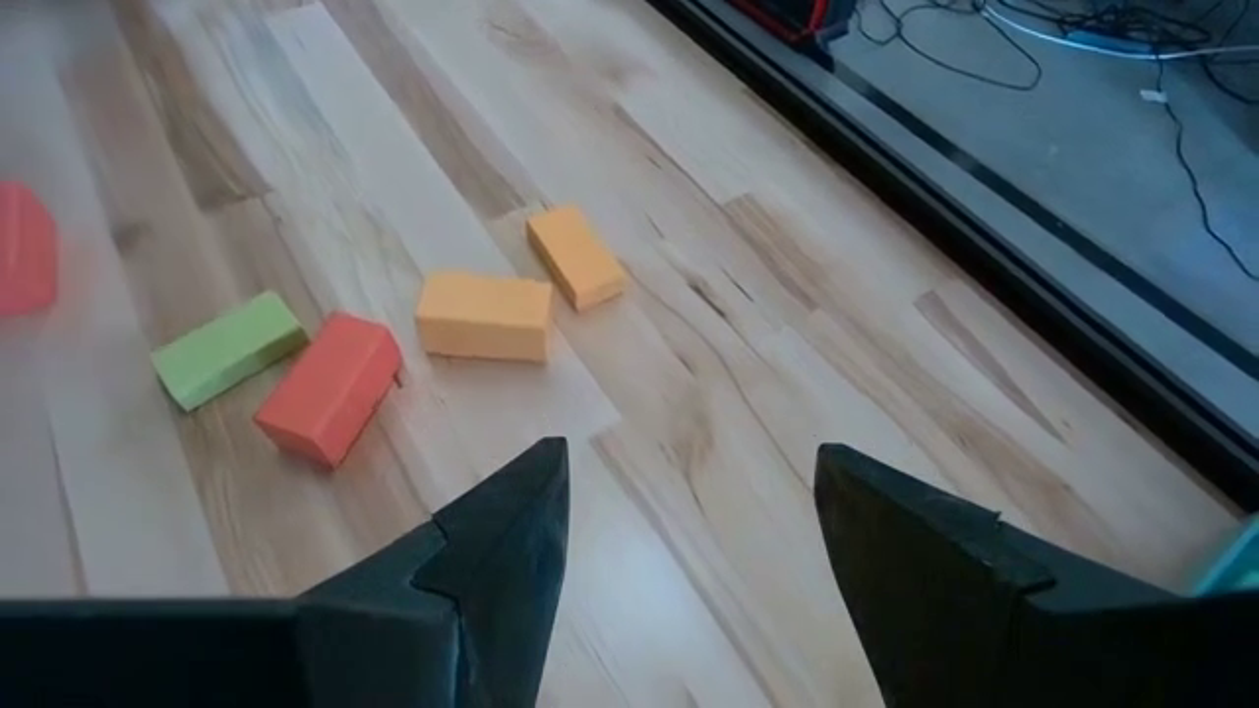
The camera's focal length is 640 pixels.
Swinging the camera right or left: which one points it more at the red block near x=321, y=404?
left

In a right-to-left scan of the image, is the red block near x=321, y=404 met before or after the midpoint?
after

